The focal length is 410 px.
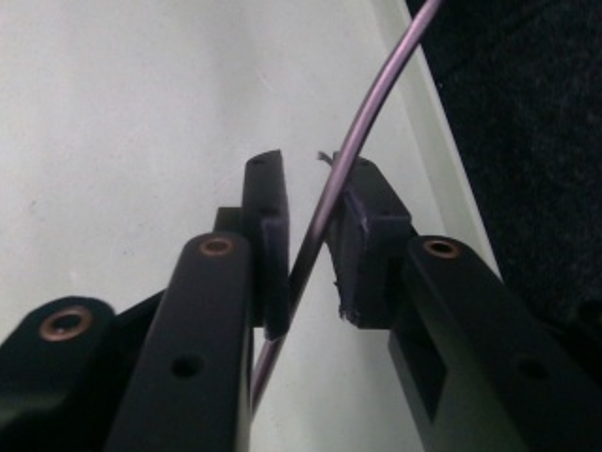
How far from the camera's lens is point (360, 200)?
8.5 cm

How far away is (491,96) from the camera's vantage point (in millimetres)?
166

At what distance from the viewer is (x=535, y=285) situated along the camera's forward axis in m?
0.176

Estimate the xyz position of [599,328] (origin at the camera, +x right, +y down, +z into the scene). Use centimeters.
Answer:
(4.4, 1.5, 6.2)

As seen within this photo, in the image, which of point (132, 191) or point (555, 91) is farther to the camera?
point (132, 191)

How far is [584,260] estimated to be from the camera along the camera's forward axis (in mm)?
165

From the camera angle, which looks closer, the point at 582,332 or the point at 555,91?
the point at 582,332

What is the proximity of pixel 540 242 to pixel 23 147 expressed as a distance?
228mm

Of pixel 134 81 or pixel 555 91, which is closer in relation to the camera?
pixel 555 91

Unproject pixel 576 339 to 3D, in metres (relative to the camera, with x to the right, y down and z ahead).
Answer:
(0.042, 0.017, 0.064)

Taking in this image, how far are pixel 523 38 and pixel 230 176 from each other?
0.405 feet

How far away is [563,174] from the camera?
15.7 centimetres

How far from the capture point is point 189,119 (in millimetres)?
176

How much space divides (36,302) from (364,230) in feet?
0.512

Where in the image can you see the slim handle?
(369,104)

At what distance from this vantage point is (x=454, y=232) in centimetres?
15.9

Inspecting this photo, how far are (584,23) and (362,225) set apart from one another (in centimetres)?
12.6

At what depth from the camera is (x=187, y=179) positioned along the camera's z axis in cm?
17.2
